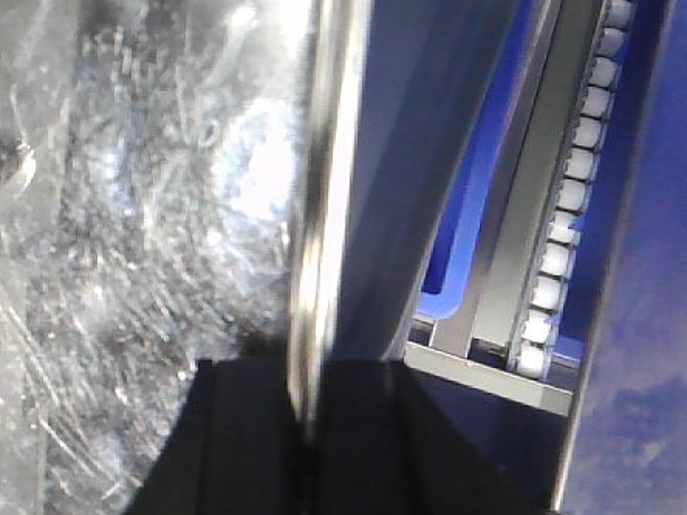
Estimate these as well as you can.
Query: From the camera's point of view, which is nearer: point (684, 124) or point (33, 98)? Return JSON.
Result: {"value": "point (33, 98)"}
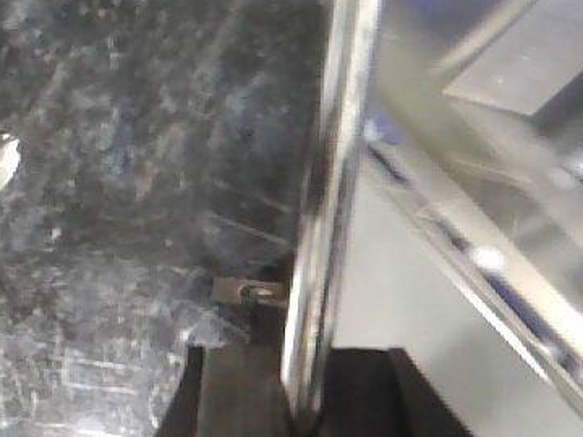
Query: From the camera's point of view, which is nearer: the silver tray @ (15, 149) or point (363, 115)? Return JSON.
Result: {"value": "point (363, 115)"}
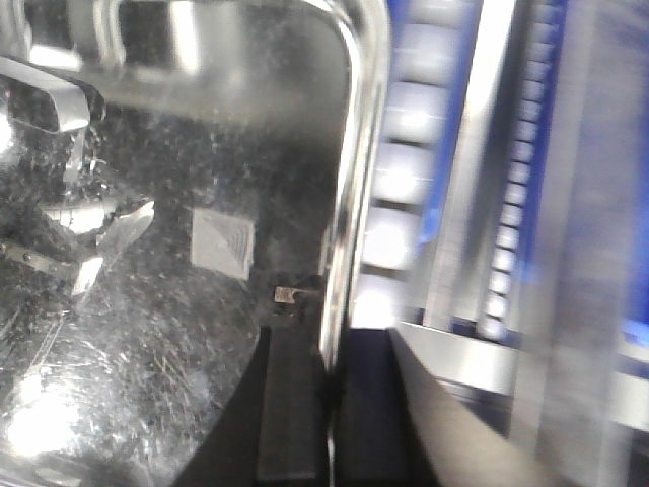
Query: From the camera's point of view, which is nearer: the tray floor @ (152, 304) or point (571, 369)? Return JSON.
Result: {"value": "tray floor @ (152, 304)"}
